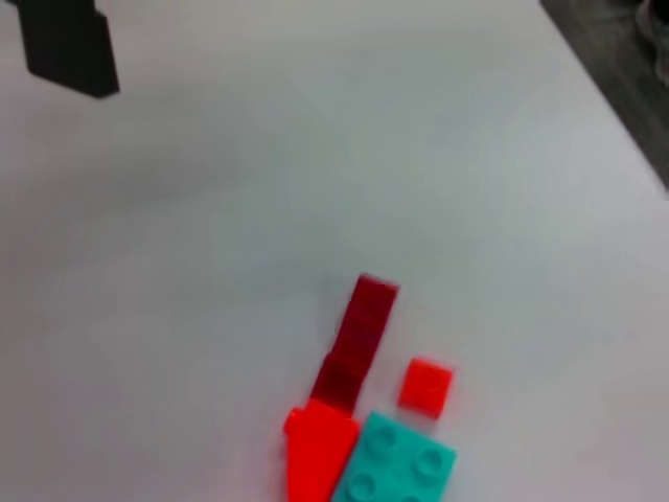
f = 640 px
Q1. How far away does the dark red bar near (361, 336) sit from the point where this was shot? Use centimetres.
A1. 22.4 cm

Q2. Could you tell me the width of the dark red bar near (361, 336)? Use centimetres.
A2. 1.5 cm

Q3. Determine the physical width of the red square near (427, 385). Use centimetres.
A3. 1.6 cm

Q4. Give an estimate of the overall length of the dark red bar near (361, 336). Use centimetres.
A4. 4.8 cm

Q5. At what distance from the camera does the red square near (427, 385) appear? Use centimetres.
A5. 21.7 cm

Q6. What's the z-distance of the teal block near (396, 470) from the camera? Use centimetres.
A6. 20.2 cm

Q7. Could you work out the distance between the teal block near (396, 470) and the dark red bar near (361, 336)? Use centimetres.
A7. 4.6 cm

